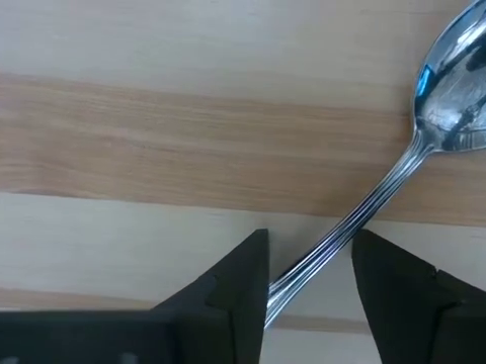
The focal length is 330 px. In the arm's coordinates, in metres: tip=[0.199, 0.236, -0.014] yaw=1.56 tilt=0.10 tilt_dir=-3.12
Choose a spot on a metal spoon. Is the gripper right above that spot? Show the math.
Metal spoon: pixel (482, 80)
Spot straight below the gripper: (310, 231)
Gap right in the picture ≈ 0.047 m
Gap up in the picture ≈ 0.052 m
Picture right, in the arm's axes = (cos(yaw), sin(yaw)) = (cos(1.56), sin(1.56)) = (0.011, 1.000)
Picture up, in the arm's axes = (-sin(yaw), cos(yaw)) = (-1.000, 0.011)
Move = gap right × picture right + gap up × picture up = 0.047 × (0.011, 1.000) + 0.052 × (-1.000, 0.011) = (-0.051, 0.048) m
New position = tip + move = (0.199, 0.236) + (-0.051, 0.048) = (0.148, 0.284) m
Distance to move = √((-0.051)² + 0.048²) = 0.070 m
Lined up (within 0.02 m)? 0.070 ≥ 0.02, so no
